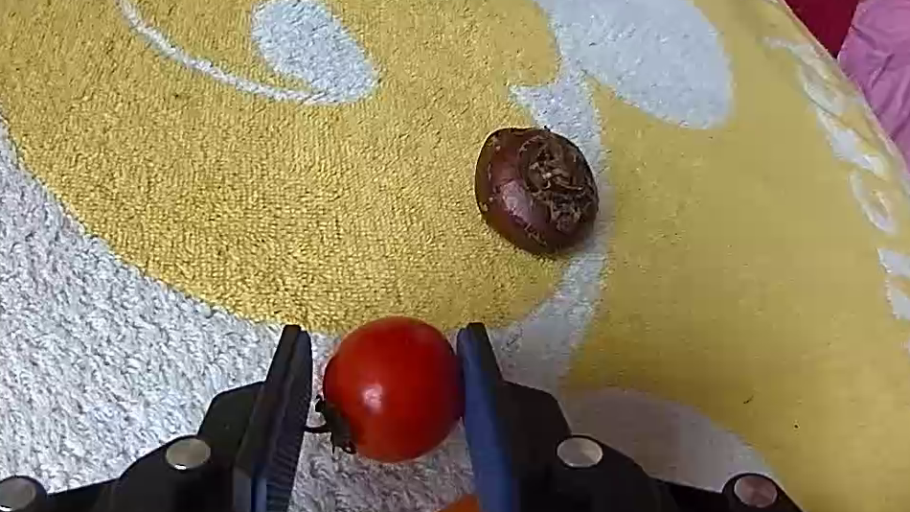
Input: Which way do you tap the red tomato located at (391, 404), right or left in this view, to close the gap between it and the dark wrinkled fruit located at (534, 187)?
Output: right
Input: Sliding the dark wrinkled fruit located at (534, 187) toward the red tomato located at (391, 404)? Push it right or left, as the camera sees it?
Output: left
Input: Assuming they are the same real size, which would fill less of this camera's frame, the dark wrinkled fruit located at (534, 187) or the red tomato located at (391, 404)?
Output: the dark wrinkled fruit
